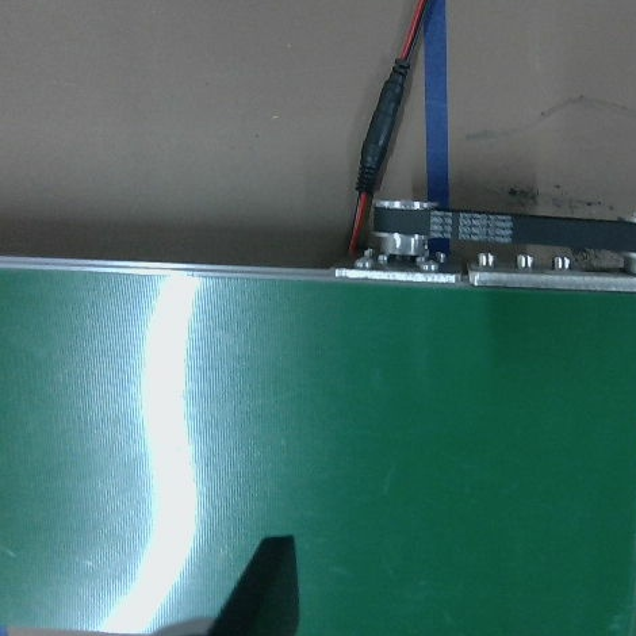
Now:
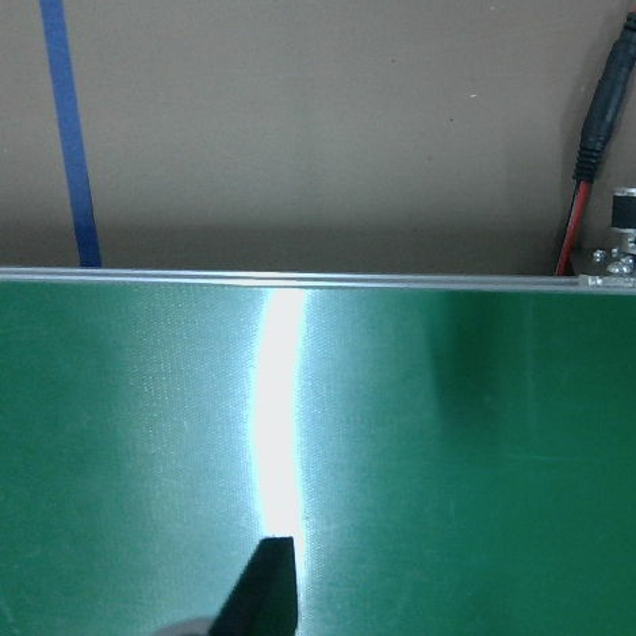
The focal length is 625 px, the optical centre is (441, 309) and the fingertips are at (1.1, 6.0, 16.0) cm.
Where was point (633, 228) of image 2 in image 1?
[388, 232]
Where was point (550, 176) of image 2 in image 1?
[339, 187]
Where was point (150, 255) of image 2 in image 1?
out of view
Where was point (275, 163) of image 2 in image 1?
[109, 164]
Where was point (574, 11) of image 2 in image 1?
[355, 54]
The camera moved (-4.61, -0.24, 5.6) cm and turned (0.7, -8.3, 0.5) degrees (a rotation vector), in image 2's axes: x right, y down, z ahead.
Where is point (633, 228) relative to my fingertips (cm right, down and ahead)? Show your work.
Same point in image 1: (388, 232)
Lens distortion: small
With the camera's turn undone = (388, 232) rotated by (-0.7, 8.3, -0.5) degrees = (478, 240)
Disparity in x = 478 - 633 = -155 px
Pixels from centre = 478 - 441 = 37 px
Depth = (focal length * move right - pixels from centre * move ahead) / disparity = (625 * (-4.61) - 37 * 5.6) / (-155) = (-2881.25 - 207.2) / (-155) = -3088.45 / (-155) = 19.9 cm
Right of the camera = (x - centre x) * depth / focal length = (633 - 441) * 19.9 / 625 = 6.1 cm
Down from the camera = (y - centre y) * depth / focal length = (228 - 309) * 19.9 / 625 = -2.6 cm
From the fingertips = (right, down, depth) - fingertips = (6.1, -2.6, 19.9) - (1.1, 6.0, 16.0) = (5.0, -8.6, 3.9) cm
Between the fingers? no
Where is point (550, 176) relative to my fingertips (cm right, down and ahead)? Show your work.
Same point in image 1: (339, 187)
Lens distortion: small
With the camera's turn undone = (339, 187) rotated by (-0.7, 8.3, -0.5) degrees = (430, 197)
Disparity in x = 430 - 550 = -120 px
Pixels from centre = 430 - 441 = -11 px
Depth = (focal length * move right - pixels from centre * move ahead) / disparity = (625 * (-4.61) - (-11) * 5.6) / (-120) = (-2881.25 - (-61.6)) / (-120) = -2819.65 / (-120) = 23.5 cm
Right of the camera = (x - centre x) * depth / focal length = (550 - 441) * 23.5 / 625 = 4.1 cm
Down from the camera = (y - centre y) * depth / focal length = (176 - 309) * 23.5 / 625 = -5.0 cm
From the fingertips = (right, down, depth) - fingertips = (4.1, -5.0, 23.5) - (1.1, 6.0, 16.0) = (3.0, -11.0, 7.5) cm
Between the fingers? no
